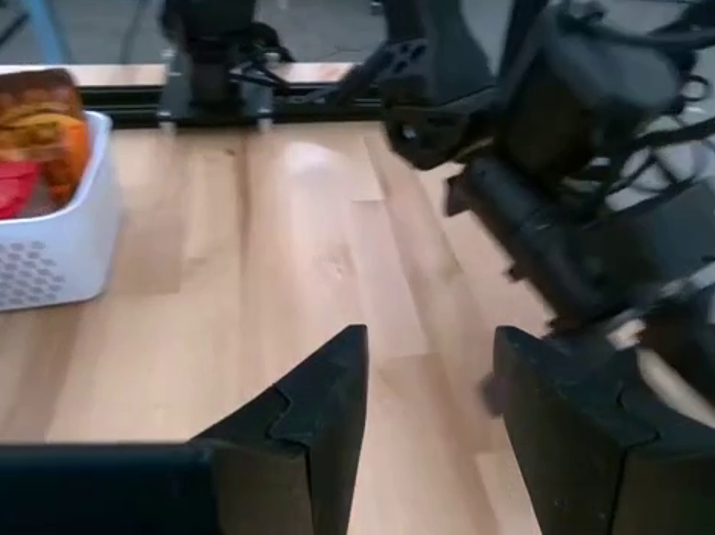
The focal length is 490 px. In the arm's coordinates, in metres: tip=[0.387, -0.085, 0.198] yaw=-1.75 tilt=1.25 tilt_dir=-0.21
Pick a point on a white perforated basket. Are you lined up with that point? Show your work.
White perforated basket: at (11, 263)
Where the gripper would land if it went straight down: below the picture
Gap right in the picture ≈ -0.250 m
Gap up in the picture ≈ 0.178 m
Picture right, in the arm's axes = (cos(yaw), sin(yaw)) = (cos(-1.75), sin(-1.75)) = (-0.178, -0.984)
Picture up, in the arm's axes = (-sin(yaw), cos(yaw)) = (0.984, -0.178)
Move = gap right × picture right + gap up × picture up = -0.250 × (-0.178, -0.984) + 0.178 × (0.984, -0.178) = (0.220, 0.214) m
New position = tip + move = (0.387, -0.085) + (0.220, 0.214) = (0.607, 0.129) m
Distance to move = √(0.220² + 0.214²) = 0.307 m
Lined up (within 0.02 m)? 0.307 ≥ 0.02, so no
